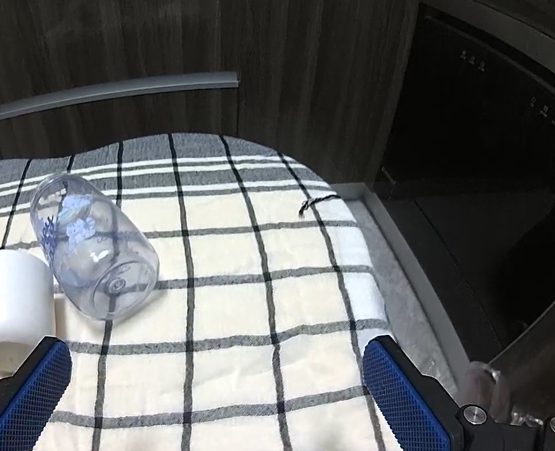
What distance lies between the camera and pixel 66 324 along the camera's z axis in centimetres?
22.1

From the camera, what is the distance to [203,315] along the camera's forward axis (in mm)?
246

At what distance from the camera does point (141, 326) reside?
232 mm

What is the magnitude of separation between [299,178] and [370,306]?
0.535 ft

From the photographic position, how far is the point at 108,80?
2.106ft

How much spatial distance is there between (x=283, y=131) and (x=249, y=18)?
0.303 metres

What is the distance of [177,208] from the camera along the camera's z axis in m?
0.323

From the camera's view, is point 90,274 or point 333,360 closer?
point 90,274

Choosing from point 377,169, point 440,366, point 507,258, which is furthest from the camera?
point 377,169

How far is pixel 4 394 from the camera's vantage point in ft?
0.196

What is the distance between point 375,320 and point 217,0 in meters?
0.648

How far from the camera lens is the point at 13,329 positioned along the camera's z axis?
6.21 inches

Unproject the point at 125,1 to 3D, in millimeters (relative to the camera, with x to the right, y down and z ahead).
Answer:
(-273, -443, 537)

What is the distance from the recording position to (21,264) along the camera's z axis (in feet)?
0.606

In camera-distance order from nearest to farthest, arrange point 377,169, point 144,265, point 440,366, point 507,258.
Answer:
point 144,265 → point 507,258 → point 440,366 → point 377,169

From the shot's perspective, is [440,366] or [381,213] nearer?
[440,366]

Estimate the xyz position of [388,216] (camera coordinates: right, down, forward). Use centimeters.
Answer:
(31.8, -2.8, 96.9)

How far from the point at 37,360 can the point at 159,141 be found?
0.363 m

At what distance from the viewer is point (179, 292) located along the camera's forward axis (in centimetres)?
25.8

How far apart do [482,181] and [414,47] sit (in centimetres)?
35.1

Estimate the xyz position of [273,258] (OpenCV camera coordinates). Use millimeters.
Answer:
(-3, 27, 293)

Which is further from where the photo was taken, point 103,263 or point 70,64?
point 70,64

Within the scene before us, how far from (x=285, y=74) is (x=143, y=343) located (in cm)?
69.5
